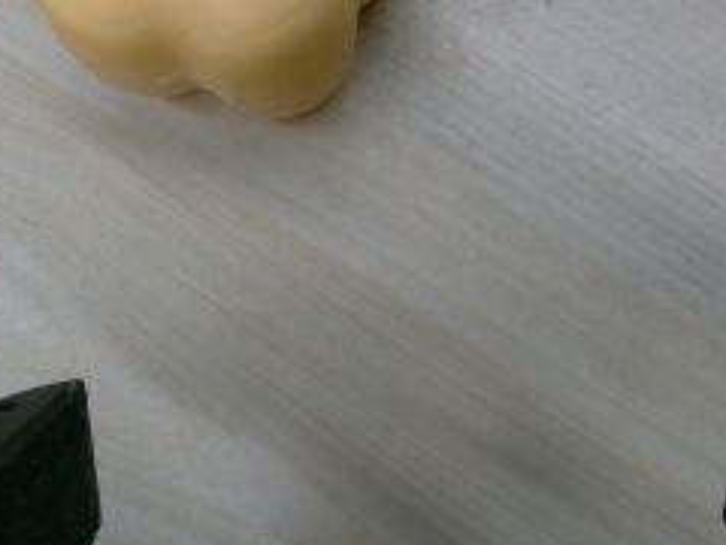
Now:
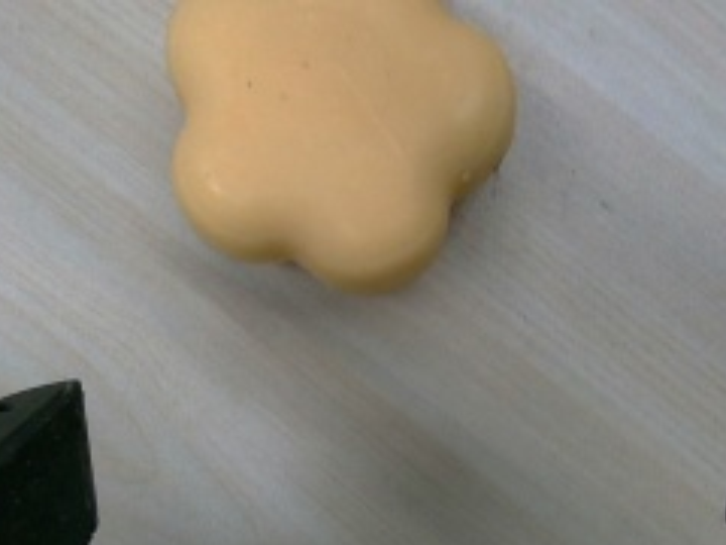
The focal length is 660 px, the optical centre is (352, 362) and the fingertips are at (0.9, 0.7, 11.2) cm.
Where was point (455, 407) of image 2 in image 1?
[401, 250]
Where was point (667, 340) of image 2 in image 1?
[635, 149]
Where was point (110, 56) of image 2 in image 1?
out of view
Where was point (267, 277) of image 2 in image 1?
[176, 124]
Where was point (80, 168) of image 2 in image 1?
out of view
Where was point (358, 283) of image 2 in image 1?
[254, 71]
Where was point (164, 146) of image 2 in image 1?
out of view
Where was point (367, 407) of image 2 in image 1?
[303, 261]
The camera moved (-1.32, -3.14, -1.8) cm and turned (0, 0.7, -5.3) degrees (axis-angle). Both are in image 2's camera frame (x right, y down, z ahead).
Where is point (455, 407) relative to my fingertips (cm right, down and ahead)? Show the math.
Same point in image 1: (401, 250)
Lens distortion: small
Corrected for the turn = (401, 250) rotated by (0, -0.7, 5.3) degrees = (403, 255)
Shift in y = 255 - 407 = -152 px
Pixels from centre = 255 - 362 = -107 px
Depth = (focal length × move down - pixels from centre × move ahead) / shift = (660 × (-3.14) - (-107) × (-1.8)) / (-152) = (-2072.4 - 192.6) / (-152) = -2265 / (-152) = 14.9 cm
Right of the camera = (x - centre x) × depth / focal length = (455 - 352) × 14.9 / 660 = 2.3 cm
Down from the camera = (y - centre y) × depth / focal length = (407 - 362) × 14.9 / 660 = 1.0 cm
From the fingertips = (right, down, depth) - fingertips = (2.3, 1.0, 14.9) - (0.9, 0.7, 11.2) = (1.4, 0.3, 3.7) cm
Between the fingers? no
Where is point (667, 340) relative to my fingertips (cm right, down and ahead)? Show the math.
Same point in image 1: (635, 149)
Lens distortion: small
Corrected for the turn = (635, 149) rotated by (0, -0.7, 5.3) degrees = (644, 177)
Shift in y = 177 - 340 = -163 px
Pixels from centre = 177 - 362 = -185 px
Depth = (focal length × move down - pixels from centre × move ahead) / shift = (660 × (-3.14) - (-185) × (-1.8)) / (-163) = (-2072.4 - 333) / (-163) = -2405.4 / (-163) = 14.8 cm
Right of the camera = (x - centre x) × depth / focal length = (667 - 352) × 14.8 / 660 = 7.1 cm
Down from the camera = (y - centre y) × depth / focal length = (340 - 362) × 14.8 / 660 = -0.5 cm
From the fingertips = (right, down, depth) - fingertips = (7.1, -0.5, 14.8) - (0.9, 0.7, 11.2) = (6.2, -1.2, 3.6) cm
Between the fingers? no
